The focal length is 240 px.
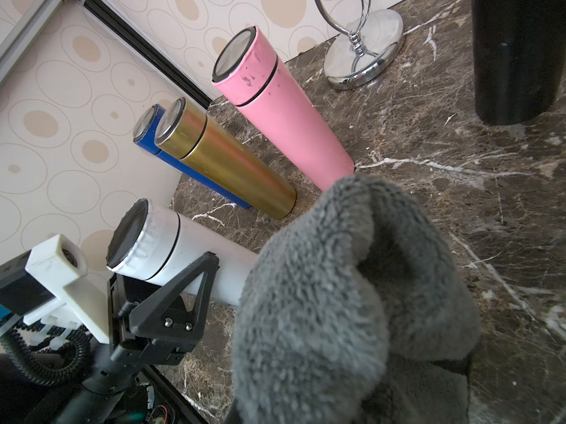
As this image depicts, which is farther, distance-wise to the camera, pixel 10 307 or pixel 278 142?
pixel 278 142

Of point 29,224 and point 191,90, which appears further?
point 191,90

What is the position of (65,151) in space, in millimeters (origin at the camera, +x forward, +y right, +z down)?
(586, -543, -141)

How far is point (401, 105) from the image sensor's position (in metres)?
0.348

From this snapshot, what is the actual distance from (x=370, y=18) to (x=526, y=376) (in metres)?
0.509

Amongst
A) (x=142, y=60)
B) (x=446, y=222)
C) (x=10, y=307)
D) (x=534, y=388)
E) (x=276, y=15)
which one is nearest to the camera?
(x=10, y=307)

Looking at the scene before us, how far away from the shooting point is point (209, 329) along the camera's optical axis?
42.3 centimetres

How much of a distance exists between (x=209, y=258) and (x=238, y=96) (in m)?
0.144

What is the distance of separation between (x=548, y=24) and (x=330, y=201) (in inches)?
10.01

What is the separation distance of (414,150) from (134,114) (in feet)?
2.483

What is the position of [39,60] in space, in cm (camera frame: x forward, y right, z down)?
(54.9, -57.3, -33.2)

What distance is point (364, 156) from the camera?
13.95 inches

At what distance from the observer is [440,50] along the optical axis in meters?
0.342

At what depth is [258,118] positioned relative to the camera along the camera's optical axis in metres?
0.246

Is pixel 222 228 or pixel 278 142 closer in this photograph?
pixel 278 142

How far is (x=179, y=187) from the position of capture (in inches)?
28.65

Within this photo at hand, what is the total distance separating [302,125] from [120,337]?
25.6cm

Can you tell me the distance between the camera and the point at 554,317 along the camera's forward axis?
191mm

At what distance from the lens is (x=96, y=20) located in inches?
24.75

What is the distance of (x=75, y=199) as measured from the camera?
601 mm

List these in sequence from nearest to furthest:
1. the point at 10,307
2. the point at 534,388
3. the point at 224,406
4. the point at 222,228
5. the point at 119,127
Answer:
the point at 10,307, the point at 534,388, the point at 224,406, the point at 222,228, the point at 119,127

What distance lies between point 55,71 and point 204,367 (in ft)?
2.380

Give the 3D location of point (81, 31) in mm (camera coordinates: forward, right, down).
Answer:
(609, -523, -438)
